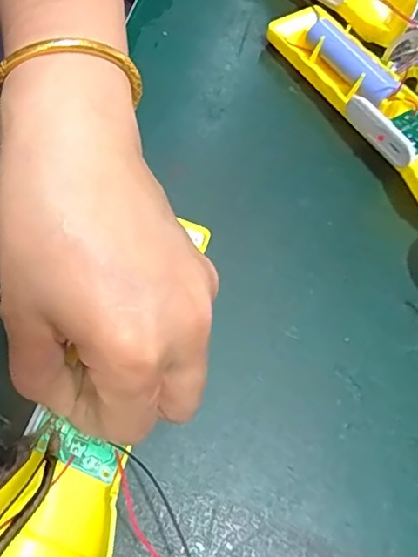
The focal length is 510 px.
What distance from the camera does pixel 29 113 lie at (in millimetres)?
161

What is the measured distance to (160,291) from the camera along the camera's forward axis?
163 millimetres

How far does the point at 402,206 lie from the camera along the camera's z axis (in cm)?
31.6

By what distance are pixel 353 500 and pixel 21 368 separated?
15.9cm

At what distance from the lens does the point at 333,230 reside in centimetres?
30.1

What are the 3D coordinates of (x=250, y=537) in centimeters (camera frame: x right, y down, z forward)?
(1.4, 10.7, 24.4)

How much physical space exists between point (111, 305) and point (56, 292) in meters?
0.02

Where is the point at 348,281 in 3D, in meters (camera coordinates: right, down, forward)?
(0.072, -0.002, 0.295)

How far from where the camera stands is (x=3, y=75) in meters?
0.17

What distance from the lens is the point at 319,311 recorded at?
28.5 cm

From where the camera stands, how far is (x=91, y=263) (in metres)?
0.15

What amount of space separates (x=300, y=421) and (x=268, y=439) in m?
0.02

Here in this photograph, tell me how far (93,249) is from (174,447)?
12.6 cm

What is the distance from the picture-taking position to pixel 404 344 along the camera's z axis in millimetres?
289

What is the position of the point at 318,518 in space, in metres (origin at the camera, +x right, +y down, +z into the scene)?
(0.043, 0.100, 0.252)

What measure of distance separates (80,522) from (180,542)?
4.3 centimetres

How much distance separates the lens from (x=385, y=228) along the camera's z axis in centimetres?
31.3

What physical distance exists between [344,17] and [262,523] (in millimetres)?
304
